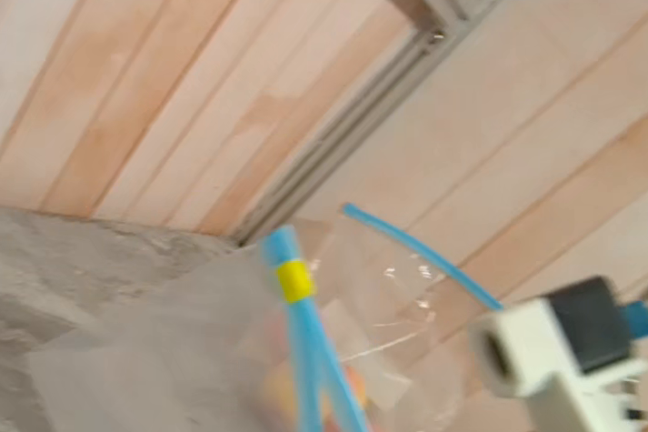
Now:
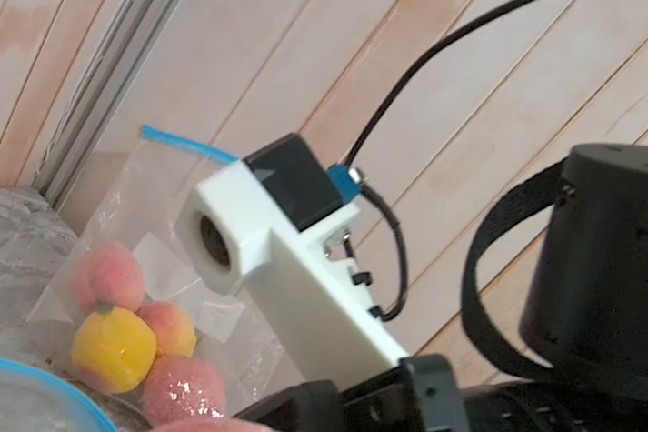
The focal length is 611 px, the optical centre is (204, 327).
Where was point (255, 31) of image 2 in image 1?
[468, 143]
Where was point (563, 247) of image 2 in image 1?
moved
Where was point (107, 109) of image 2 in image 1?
[315, 185]
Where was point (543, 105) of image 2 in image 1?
out of view
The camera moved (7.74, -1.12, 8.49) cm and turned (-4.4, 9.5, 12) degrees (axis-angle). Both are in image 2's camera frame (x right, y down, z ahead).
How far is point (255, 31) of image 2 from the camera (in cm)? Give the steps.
Match in image 1: (468, 143)
Lens distortion: small, but non-square pixels can throw off triangulation
Depth ~ 61.7 cm
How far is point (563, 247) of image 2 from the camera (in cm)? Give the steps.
Match in image 1: it moved, so can't triangulate
Depth ~ 18.4 cm
